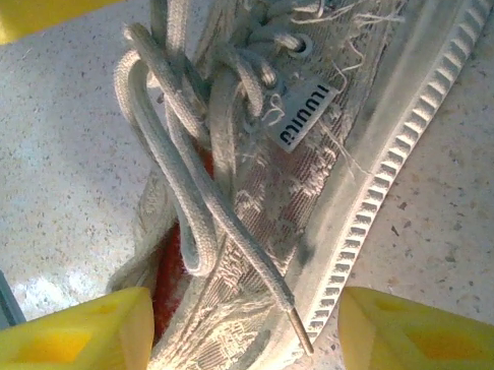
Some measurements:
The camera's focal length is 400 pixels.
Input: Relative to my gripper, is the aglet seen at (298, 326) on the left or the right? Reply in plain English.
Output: Hmm, right.
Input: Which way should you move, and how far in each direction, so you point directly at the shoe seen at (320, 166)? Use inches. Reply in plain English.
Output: Adjust 0.9 in right and 0.6 in up.
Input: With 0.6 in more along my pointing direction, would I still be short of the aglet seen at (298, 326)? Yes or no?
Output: yes
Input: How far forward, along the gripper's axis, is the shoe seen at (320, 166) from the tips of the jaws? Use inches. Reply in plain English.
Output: That'd be 1.6 in.
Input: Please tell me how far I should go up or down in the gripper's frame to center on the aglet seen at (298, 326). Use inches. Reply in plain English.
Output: The gripper should go 1.6 in down.
